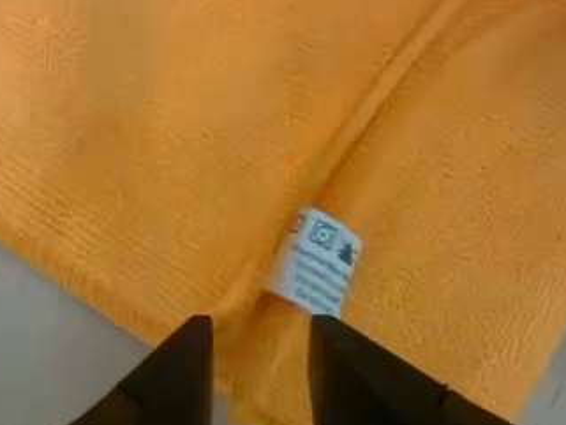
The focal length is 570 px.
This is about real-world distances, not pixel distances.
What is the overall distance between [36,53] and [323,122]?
7.4 cm

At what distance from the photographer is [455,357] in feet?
0.482

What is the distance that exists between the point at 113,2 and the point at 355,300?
0.317 ft

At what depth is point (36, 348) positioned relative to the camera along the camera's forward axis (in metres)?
0.124

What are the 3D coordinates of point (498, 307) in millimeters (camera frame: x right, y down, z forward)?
(54, 25, 153)

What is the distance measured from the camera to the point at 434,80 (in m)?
0.160

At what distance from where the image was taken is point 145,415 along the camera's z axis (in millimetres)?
64

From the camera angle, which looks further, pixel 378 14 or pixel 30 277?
pixel 378 14

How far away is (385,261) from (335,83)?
0.156ft

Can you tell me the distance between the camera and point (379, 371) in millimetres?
82

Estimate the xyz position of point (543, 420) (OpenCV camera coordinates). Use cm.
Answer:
(6.7, 5.4, 15.3)

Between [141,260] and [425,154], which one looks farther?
[425,154]

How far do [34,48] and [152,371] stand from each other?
9.7 cm

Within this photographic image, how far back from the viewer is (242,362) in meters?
0.131

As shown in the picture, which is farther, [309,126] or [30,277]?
[309,126]

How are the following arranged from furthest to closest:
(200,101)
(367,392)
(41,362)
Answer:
(200,101) → (41,362) → (367,392)

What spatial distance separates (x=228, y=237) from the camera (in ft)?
0.453

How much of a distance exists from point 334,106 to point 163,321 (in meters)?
0.070

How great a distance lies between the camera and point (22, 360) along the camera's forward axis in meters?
0.123

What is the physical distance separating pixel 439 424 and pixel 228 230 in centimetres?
8.1

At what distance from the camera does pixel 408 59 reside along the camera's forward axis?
0.517 feet

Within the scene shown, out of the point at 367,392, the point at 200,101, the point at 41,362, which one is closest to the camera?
the point at 367,392

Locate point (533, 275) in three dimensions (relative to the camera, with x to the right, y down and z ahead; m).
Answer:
(0.064, 0.017, 0.158)
